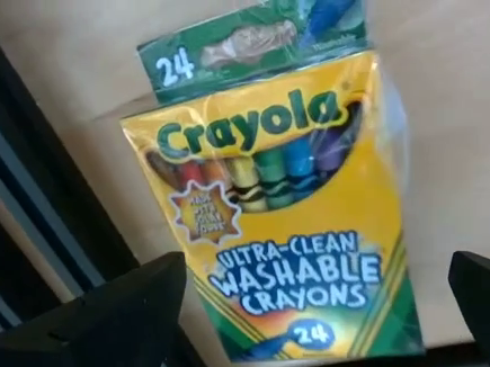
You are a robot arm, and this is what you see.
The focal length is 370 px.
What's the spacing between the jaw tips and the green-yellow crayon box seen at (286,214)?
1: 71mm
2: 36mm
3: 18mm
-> 3
